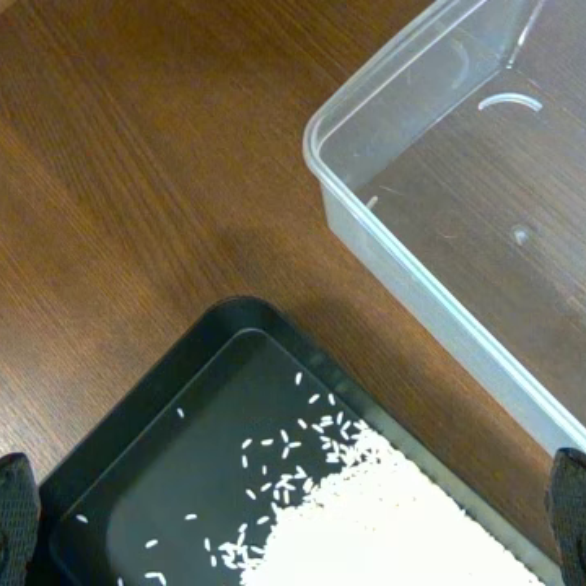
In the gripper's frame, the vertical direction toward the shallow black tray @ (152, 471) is down.
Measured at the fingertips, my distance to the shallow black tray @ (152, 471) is 21.8 centimetres.
